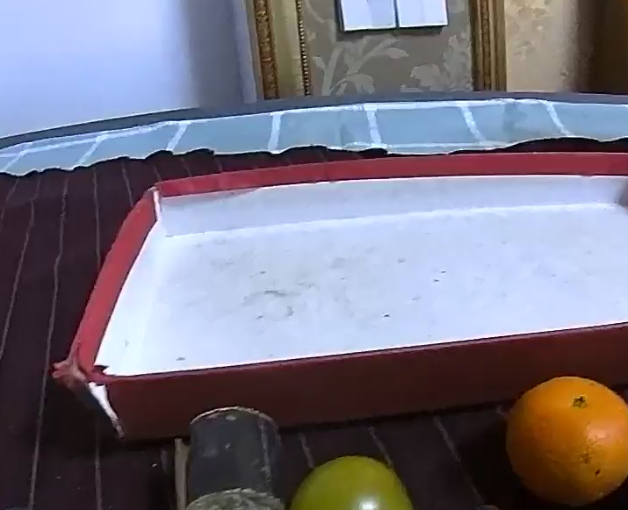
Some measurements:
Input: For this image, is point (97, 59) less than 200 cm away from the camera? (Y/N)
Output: Y
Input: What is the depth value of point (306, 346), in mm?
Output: The depth is 274 mm.
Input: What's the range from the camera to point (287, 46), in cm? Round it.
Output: Somewhere near 90 cm.
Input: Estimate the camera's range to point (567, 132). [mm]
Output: About 573 mm from the camera.
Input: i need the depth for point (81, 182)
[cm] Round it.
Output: Around 51 cm.
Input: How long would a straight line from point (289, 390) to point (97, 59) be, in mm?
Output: It comes to 853 mm.
